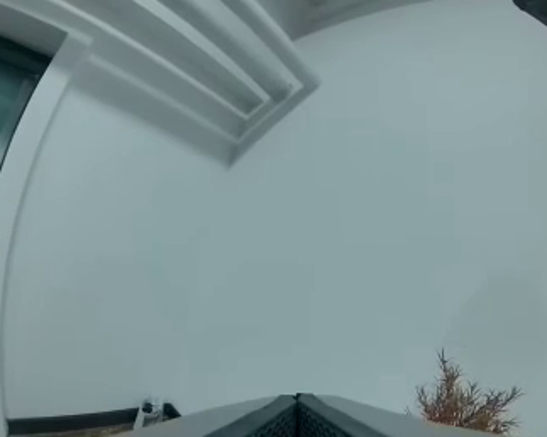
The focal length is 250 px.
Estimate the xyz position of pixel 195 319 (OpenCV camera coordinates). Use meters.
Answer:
(-0.436, 0.539, 1.307)

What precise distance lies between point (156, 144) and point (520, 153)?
57.80 inches

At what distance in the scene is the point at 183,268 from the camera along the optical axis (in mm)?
1352

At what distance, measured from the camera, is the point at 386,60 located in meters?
1.02

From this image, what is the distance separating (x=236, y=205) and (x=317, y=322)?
757mm

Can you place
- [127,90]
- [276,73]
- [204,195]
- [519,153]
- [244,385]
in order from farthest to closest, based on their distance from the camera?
[204,195]
[276,73]
[127,90]
[244,385]
[519,153]

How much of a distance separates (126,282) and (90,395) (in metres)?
0.63

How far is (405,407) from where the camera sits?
55.5 cm

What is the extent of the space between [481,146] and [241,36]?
42.34 inches

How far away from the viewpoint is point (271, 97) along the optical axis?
142.8cm

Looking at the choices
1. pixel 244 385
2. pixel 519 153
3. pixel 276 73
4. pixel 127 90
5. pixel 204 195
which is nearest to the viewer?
pixel 519 153

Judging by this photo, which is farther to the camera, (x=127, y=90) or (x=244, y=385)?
(x=127, y=90)

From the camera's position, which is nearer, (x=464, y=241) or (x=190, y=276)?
(x=464, y=241)

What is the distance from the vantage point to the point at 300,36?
1529mm

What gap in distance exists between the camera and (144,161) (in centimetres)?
119.9

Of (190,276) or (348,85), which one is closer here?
(348,85)

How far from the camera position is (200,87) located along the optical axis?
134.7cm

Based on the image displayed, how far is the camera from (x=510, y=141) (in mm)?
609

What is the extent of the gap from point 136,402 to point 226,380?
61.9 centimetres

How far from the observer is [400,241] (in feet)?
2.46

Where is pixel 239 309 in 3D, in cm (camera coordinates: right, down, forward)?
(-16.0, 40.8, 111.2)

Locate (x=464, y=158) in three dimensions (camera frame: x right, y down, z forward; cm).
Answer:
(59.8, -21.5, 69.5)

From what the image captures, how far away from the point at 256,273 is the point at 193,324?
533 millimetres
